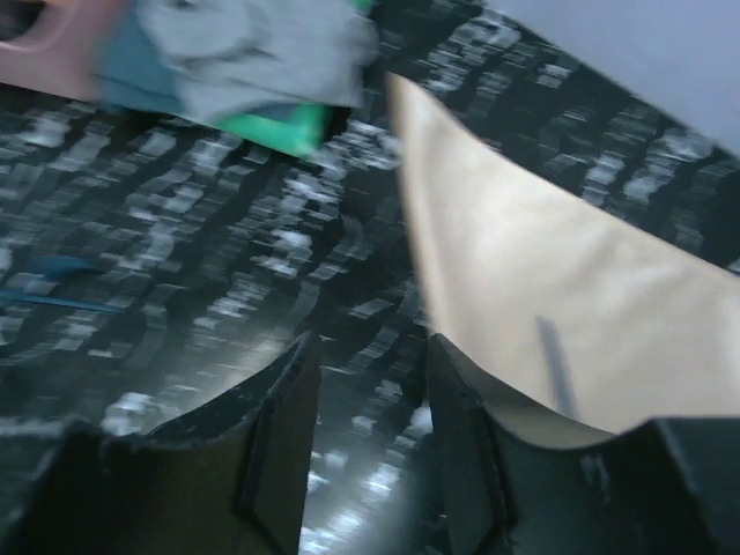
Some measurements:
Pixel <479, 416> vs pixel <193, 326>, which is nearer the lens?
pixel <479, 416>
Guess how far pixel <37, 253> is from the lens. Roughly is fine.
approx. 0.43 m
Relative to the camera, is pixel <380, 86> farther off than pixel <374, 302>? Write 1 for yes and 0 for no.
1
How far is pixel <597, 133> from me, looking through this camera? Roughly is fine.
approx. 0.41 m
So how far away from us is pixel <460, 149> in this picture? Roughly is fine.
approx. 0.40 m
